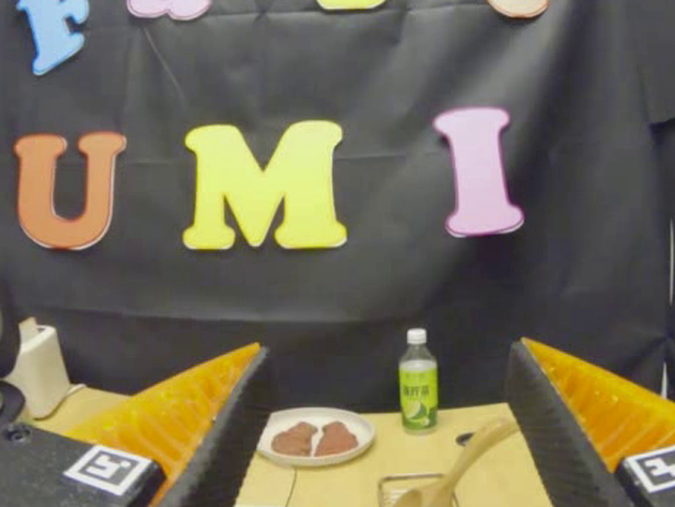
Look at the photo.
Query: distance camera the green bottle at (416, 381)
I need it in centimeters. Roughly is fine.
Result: Roughly 73 cm
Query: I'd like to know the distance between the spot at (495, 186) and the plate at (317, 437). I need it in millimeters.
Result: Roughly 654 mm
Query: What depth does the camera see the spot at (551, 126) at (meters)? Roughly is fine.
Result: Roughly 0.91 m
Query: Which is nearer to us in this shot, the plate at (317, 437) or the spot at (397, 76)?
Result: The plate at (317, 437)
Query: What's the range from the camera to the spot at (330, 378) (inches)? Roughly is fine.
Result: Roughly 39 in
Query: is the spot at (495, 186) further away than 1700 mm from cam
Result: No
